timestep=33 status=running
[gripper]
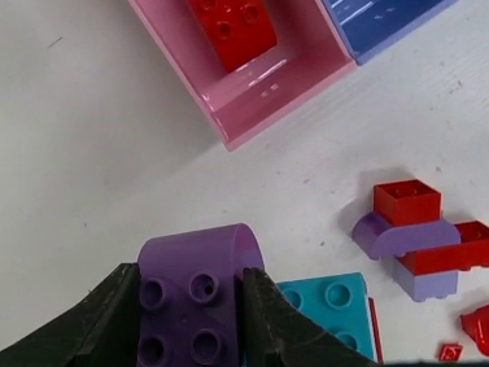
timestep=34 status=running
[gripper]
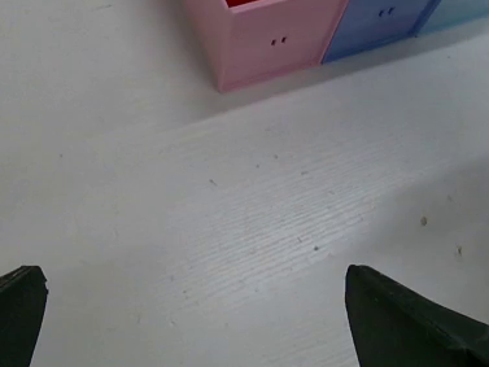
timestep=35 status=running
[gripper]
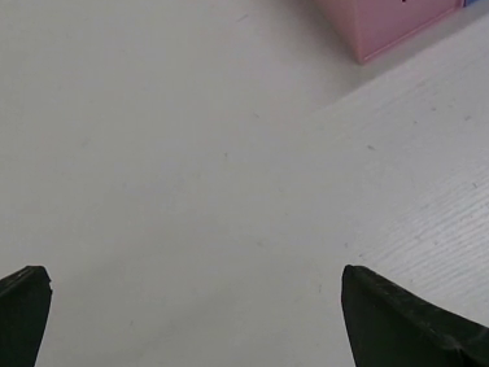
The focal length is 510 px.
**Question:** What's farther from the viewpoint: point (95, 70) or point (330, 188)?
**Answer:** point (95, 70)

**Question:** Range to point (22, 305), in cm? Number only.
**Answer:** 12

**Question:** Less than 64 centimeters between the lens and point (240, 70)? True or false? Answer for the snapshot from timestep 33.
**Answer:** True.

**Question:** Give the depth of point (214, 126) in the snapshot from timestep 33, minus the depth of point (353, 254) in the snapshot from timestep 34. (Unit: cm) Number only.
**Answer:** -5

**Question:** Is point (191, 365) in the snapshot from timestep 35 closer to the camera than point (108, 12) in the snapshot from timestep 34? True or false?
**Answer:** True.

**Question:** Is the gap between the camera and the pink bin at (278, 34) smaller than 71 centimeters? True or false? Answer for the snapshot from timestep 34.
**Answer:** True.

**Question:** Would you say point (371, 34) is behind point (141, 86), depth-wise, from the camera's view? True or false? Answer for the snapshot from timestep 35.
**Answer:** False.

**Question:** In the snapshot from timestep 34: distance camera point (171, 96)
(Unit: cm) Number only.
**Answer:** 33

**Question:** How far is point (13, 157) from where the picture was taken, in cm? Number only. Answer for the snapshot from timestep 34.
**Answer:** 30

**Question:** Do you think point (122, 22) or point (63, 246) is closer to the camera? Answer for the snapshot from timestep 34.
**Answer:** point (63, 246)

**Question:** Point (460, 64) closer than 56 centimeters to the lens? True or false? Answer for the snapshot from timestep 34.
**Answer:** True.

